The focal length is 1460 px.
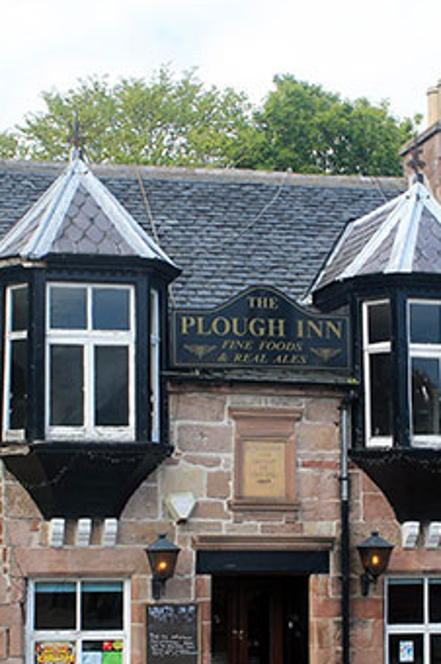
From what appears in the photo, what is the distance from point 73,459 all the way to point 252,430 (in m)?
2.27

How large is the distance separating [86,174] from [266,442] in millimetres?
3829

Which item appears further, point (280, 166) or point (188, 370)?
point (280, 166)

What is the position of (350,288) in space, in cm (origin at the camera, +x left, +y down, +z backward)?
(-154, -52, -1729)

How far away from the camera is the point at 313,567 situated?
16.7m

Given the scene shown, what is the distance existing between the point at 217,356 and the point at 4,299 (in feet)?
8.15

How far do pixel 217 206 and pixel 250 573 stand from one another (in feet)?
18.2

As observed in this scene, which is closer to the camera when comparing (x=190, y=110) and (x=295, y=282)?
(x=295, y=282)

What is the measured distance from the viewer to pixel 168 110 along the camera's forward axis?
4381cm

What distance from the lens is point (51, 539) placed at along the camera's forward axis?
16001 mm

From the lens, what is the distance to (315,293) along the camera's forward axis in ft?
59.4

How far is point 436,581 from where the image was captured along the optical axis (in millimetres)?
17305

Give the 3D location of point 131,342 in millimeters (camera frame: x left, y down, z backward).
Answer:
(984, 120, -16157)

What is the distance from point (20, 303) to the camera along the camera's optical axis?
641 inches

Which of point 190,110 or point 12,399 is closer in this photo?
point 12,399

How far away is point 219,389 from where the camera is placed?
54.9 ft

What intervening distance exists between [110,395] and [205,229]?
393 centimetres

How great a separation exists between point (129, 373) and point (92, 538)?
6.18 feet

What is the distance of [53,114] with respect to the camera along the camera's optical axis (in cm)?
4269

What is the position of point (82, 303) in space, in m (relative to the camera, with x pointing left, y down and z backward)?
(1.53, -0.31, -16.21)

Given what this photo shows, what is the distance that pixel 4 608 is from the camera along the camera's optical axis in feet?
52.1
